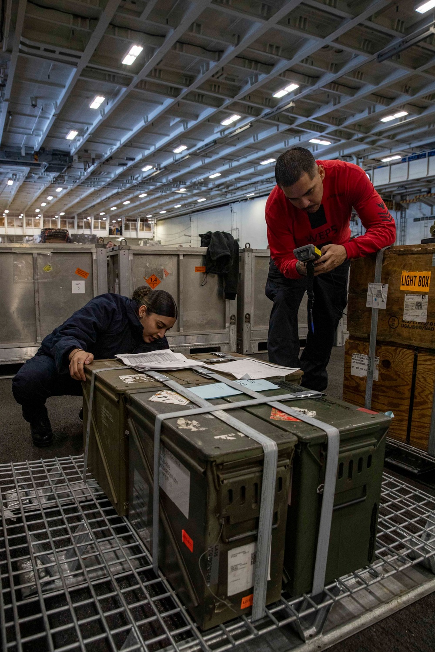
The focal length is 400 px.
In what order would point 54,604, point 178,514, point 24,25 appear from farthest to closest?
1. point 24,25
2. point 54,604
3. point 178,514

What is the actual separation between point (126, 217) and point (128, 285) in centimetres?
2535

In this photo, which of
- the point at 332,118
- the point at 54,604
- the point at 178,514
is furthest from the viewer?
the point at 332,118

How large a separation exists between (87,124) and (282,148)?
17.5 feet

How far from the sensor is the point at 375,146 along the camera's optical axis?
35.9 feet

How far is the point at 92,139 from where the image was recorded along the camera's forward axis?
37.8ft

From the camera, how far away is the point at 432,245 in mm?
1969

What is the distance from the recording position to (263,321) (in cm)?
549

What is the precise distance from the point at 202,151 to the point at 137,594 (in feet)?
40.0

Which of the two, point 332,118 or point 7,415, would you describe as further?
point 332,118

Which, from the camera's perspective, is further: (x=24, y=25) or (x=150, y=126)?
(x=150, y=126)

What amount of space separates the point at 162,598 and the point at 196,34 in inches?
280

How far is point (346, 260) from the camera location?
2.29 m

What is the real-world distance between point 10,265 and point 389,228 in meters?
3.82

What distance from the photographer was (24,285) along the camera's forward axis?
4.39 m

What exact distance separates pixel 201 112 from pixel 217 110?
0.74 m

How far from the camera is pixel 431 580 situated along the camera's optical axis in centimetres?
123

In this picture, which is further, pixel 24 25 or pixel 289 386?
pixel 24 25

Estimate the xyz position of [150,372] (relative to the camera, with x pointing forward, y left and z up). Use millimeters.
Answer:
(1542, 257, -177)

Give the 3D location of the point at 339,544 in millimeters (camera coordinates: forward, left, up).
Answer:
(1063, -321, -577)

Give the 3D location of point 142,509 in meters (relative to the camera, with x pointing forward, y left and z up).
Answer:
(1.24, 0.23, -0.56)

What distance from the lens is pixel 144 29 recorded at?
6219mm

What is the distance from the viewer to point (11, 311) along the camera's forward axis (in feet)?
14.3
